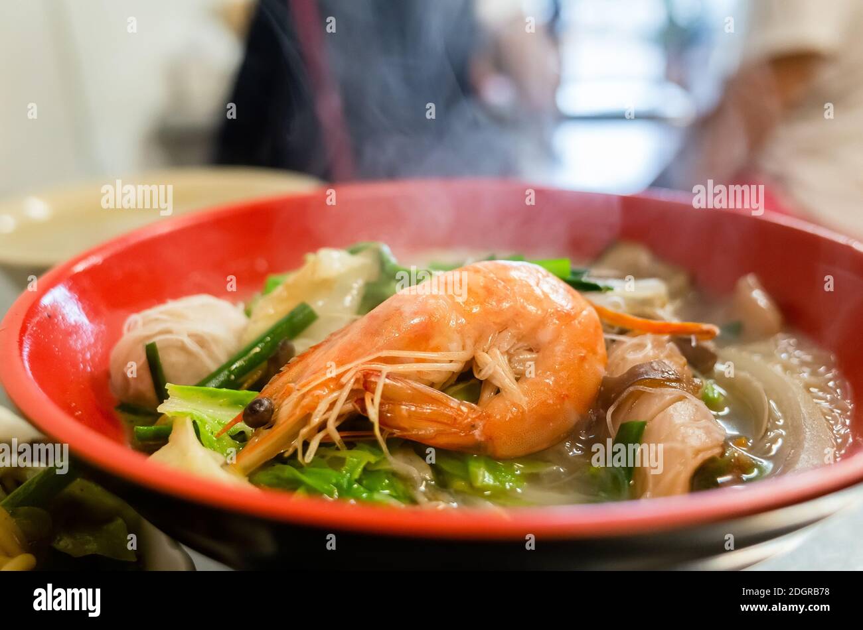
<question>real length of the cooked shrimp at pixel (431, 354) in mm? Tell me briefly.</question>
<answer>My estimate is 88 millimeters.</answer>
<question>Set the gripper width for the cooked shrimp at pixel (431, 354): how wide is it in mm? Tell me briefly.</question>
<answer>Around 39 millimeters, I'd say.</answer>
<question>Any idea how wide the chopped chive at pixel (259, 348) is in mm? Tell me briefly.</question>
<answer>6 millimeters wide.</answer>
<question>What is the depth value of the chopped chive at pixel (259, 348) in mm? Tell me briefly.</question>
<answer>Depth: 255 millimeters.</answer>
